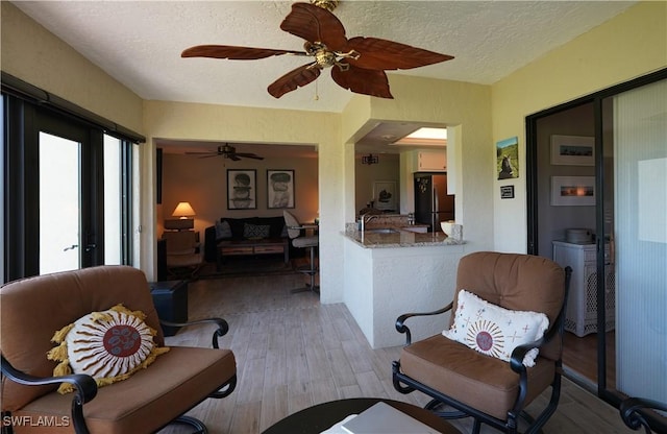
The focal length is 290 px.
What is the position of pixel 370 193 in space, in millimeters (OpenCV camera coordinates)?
(984, -624, 7801)

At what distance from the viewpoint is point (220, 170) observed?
7160 mm

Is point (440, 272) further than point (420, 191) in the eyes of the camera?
No

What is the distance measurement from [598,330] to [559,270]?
0.78m

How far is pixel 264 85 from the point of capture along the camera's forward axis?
2.88 meters

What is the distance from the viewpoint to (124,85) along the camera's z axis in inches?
114

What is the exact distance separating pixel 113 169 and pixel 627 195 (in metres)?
4.30

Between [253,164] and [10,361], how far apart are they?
20.6ft

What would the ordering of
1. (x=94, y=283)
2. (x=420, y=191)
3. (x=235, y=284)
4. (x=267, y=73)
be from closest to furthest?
(x=94, y=283) → (x=267, y=73) → (x=235, y=284) → (x=420, y=191)

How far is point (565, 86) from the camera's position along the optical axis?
217 centimetres

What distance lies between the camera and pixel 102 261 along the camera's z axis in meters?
2.71

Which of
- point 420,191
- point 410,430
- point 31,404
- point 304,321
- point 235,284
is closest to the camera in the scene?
point 410,430

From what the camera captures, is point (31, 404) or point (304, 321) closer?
point (31, 404)

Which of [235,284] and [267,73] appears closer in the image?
[267,73]

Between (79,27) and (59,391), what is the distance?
220 centimetres

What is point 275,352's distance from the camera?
8.46 feet

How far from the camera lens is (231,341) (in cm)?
278

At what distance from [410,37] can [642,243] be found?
6.50 ft

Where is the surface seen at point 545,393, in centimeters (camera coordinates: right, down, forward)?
(143, 119, 198)

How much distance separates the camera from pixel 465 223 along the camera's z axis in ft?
9.50

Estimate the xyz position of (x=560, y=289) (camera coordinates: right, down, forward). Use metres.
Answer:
(1.29, 0.41, 1.67)

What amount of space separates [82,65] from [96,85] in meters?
0.20

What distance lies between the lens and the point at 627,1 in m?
1.71
